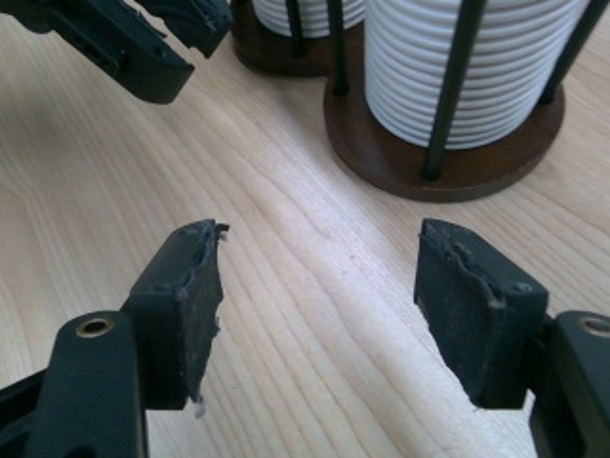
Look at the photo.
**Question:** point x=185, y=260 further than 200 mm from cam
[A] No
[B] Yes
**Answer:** A

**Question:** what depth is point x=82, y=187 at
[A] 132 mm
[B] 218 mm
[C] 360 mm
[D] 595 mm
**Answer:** B

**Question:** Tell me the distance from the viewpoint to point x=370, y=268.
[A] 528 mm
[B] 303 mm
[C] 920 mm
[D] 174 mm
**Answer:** D

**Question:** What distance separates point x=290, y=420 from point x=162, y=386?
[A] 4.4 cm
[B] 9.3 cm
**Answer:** B

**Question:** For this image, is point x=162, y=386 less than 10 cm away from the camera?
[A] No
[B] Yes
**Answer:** B

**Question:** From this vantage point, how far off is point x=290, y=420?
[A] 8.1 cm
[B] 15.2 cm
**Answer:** B

